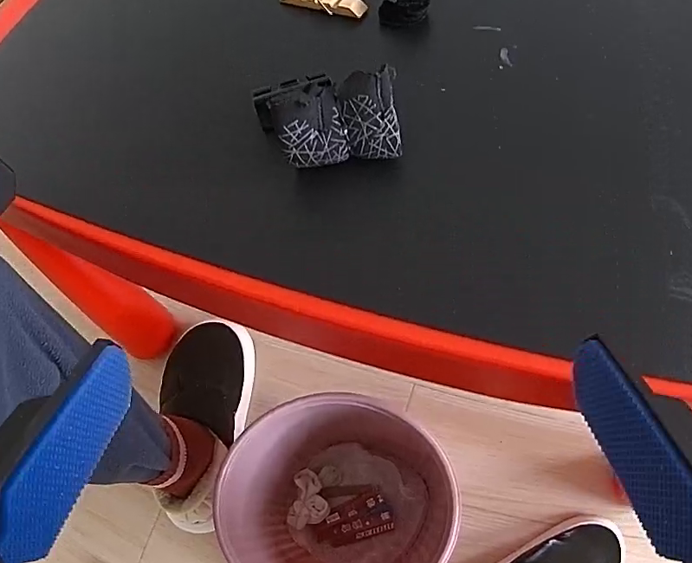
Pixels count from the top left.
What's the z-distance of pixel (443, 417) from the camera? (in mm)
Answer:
~646 millimetres
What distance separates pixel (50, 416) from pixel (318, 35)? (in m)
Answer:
~0.267 metres
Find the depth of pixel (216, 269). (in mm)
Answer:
~229 millimetres
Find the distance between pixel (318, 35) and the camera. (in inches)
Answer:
~11.3 inches
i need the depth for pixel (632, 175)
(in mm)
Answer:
~222 millimetres
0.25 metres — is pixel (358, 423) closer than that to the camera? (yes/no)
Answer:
no
